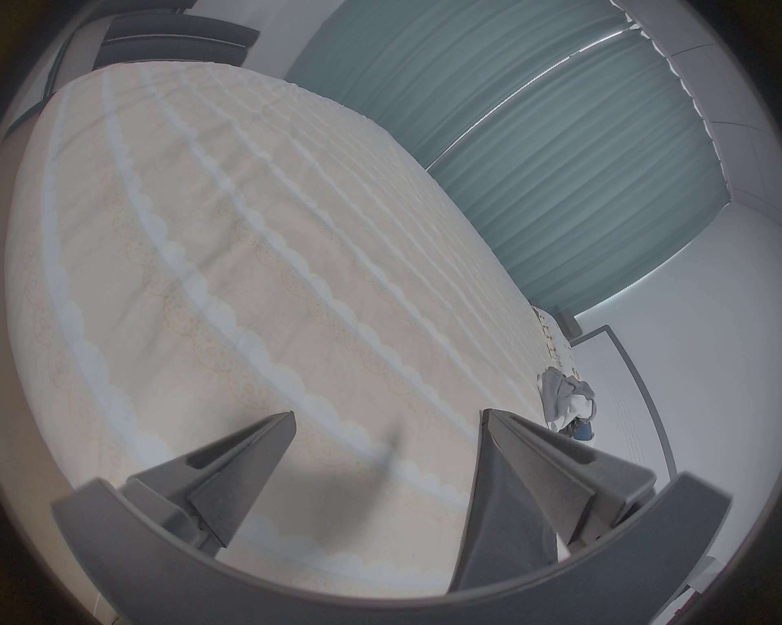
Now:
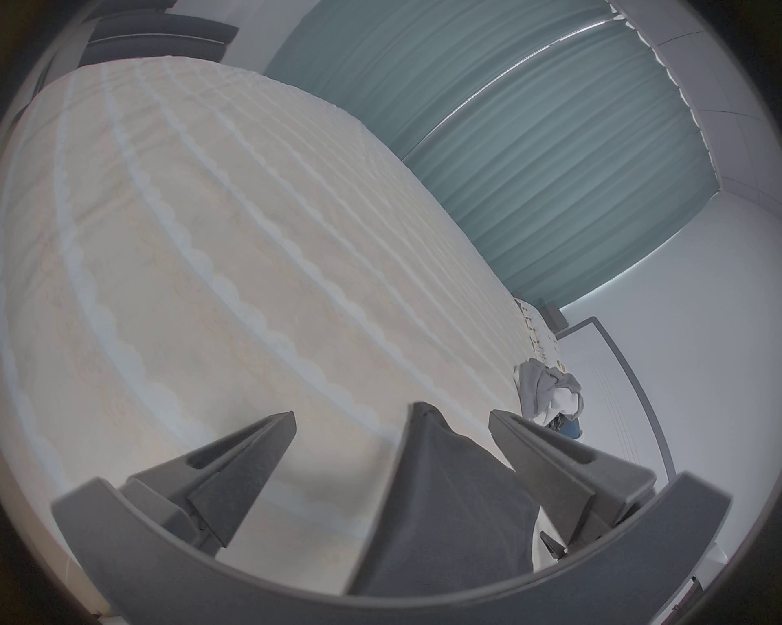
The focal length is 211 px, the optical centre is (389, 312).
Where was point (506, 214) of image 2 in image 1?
[526, 224]
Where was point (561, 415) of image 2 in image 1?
[577, 419]
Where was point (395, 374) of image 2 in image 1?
[470, 389]
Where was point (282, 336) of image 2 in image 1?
[410, 369]
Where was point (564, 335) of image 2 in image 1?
[578, 342]
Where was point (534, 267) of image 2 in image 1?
[551, 276]
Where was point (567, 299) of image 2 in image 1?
[582, 307]
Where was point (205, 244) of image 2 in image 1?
[343, 295]
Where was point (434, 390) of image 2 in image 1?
[492, 399]
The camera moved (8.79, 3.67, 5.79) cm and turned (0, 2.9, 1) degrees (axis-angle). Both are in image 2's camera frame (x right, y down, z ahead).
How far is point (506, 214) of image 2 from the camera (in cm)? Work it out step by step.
Same point in image 1: (526, 224)
Lens distortion: too large to triangulate
Depth by eye ≈ 129.3 cm
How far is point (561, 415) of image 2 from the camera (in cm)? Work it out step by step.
Same point in image 1: (577, 419)
Lens distortion: too large to triangulate
Depth by eye ≈ 40.4 cm
